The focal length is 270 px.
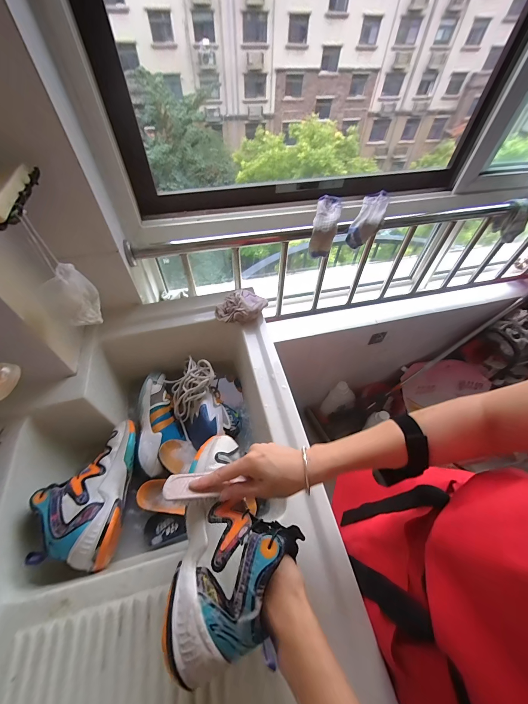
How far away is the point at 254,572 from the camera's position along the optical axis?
10.67 inches

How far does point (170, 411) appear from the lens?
2.185ft

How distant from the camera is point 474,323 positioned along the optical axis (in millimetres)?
1295

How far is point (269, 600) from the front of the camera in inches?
10.59

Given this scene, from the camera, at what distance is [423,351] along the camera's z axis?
4.727 feet

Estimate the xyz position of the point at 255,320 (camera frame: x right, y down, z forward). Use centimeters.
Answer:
(-2.2, -7.7, 67.0)

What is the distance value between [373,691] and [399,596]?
137 mm

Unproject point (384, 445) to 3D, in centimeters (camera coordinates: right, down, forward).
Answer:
(14.7, 11.4, 32.9)

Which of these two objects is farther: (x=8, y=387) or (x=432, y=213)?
(x=432, y=213)

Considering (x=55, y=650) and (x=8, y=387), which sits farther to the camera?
(x=55, y=650)

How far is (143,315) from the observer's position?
676 mm

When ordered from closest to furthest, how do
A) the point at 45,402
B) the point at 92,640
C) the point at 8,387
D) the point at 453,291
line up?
the point at 8,387, the point at 92,640, the point at 45,402, the point at 453,291

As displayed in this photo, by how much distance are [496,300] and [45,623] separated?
5.613 ft

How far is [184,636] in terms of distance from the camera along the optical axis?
262 millimetres

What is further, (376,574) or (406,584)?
(376,574)

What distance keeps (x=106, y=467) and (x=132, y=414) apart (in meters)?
0.18

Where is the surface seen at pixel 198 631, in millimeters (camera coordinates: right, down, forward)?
(-65, 273, 265)

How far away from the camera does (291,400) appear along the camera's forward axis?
1.774 feet

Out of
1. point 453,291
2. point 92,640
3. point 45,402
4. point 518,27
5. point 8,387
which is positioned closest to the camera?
point 8,387

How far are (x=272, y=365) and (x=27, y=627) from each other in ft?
1.74

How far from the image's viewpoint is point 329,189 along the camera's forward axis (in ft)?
2.74

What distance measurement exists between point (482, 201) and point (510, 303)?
0.59 meters

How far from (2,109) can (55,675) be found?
84.8 centimetres
